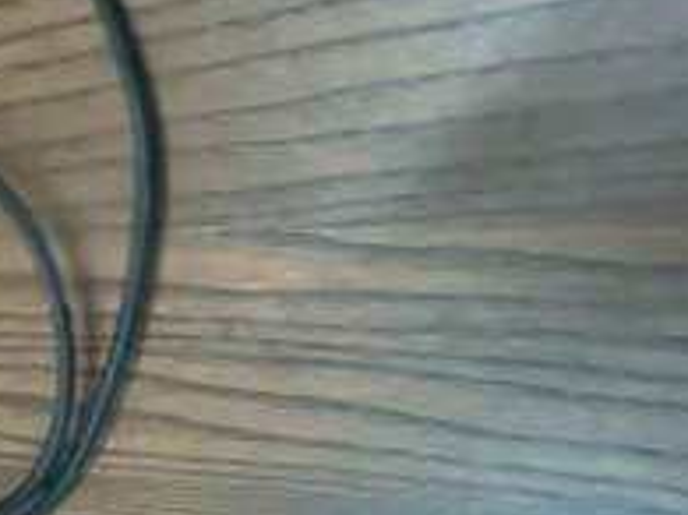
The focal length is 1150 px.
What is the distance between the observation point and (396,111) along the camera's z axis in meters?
0.223

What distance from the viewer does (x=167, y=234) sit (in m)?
0.245

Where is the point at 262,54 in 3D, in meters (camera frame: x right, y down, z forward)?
(-0.017, -0.039, 0.229)

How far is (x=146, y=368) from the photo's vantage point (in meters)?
0.255

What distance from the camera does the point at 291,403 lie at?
0.245m

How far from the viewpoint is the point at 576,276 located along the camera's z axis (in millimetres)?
219

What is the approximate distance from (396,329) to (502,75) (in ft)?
0.175

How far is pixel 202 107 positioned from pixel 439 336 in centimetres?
6.7

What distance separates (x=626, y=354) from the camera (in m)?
0.220

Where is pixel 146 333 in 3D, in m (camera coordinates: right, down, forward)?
(-0.045, 0.017, 0.253)

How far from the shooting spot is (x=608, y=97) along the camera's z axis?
0.211 metres

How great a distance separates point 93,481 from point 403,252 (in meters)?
0.098

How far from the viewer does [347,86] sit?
0.225 metres

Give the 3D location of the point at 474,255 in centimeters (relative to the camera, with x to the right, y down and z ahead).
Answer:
(2.4, 0.0, 22.5)

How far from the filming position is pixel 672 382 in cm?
21.9

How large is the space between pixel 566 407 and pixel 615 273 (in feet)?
0.092

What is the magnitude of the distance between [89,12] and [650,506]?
150 millimetres
